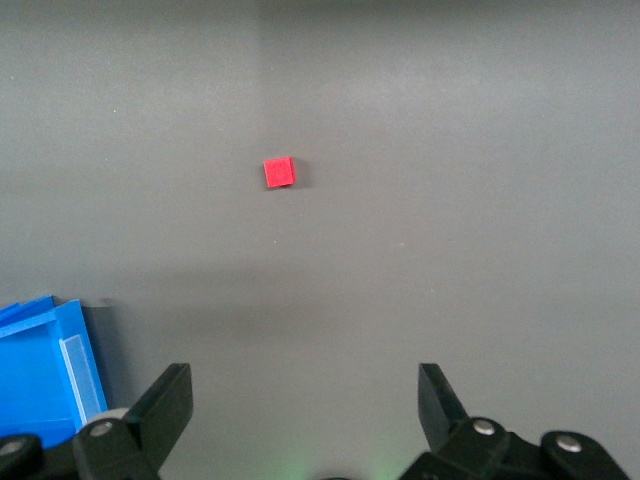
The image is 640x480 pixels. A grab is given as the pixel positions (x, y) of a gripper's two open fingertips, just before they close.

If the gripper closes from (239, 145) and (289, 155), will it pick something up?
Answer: No

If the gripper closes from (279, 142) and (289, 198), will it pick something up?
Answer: Yes

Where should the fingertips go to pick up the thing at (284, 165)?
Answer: [[262, 174], [303, 167]]

